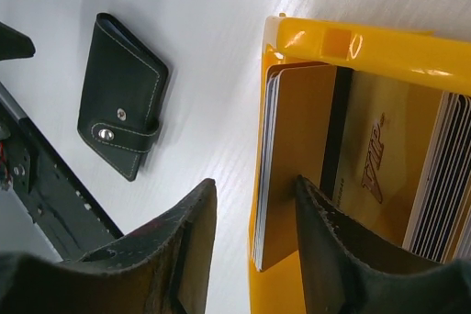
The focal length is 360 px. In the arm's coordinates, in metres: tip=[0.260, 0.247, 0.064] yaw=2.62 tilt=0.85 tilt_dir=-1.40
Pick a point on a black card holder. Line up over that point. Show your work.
Black card holder: at (125, 79)
Spot straight below the gripper: (314, 156)
Gap right in the image ≈ -0.140 m
Gap up in the image ≈ 0.031 m
Image right, in the arm's axes = (cos(yaw), sin(yaw)) = (cos(2.62), sin(2.62)) = (-0.867, 0.498)
Image up, in the arm's axes = (-sin(yaw), cos(yaw)) = (-0.498, -0.867)
Move = gap right * image right + gap up * image up = -0.140 * (-0.867, 0.498) + 0.031 * (-0.498, -0.867) = (0.106, -0.097) m
Goal = tip + move = (0.260, 0.247) + (0.106, -0.097) = (0.366, 0.150) m
Distance to move = sqrt(0.106^2 + (-0.097)^2) = 0.144 m
Lined up to begin with (within 0.02 m)? 0.144 >= 0.02, so no
